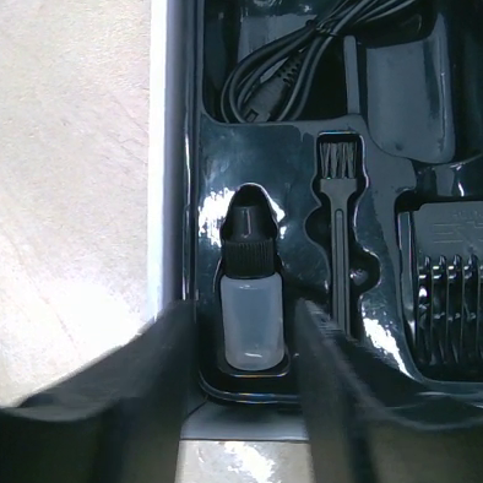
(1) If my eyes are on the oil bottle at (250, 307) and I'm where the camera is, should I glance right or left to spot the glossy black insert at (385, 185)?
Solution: right
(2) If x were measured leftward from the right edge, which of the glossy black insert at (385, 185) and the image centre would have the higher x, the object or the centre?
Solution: the centre
